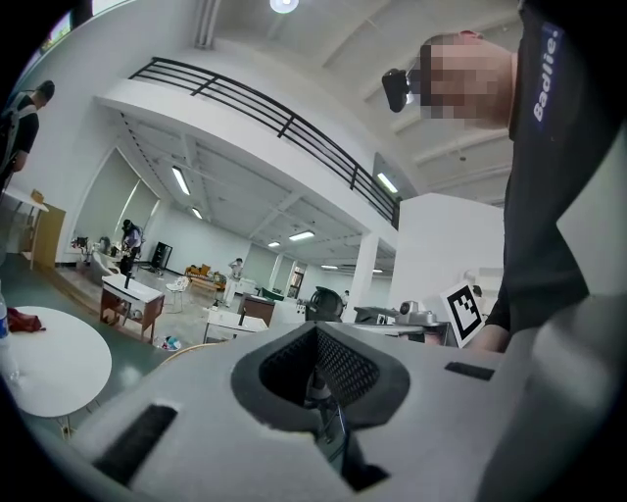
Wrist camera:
> Guess how far the spot at (394, 148) is from the lens.
3.40m
> Quick one: depth of the spot at (430, 267)?
2.29m
> Estimate the camera's range to the spot at (213, 159).
2.01m
> Work out how far the spot at (378, 228) is from the camera's viewpoint.
2.66m
> Estimate the distance from the camera to the spot at (342, 211).
2.22m
> For the spot at (206, 130) and the spot at (439, 215), which is farther from the camera?
the spot at (439, 215)
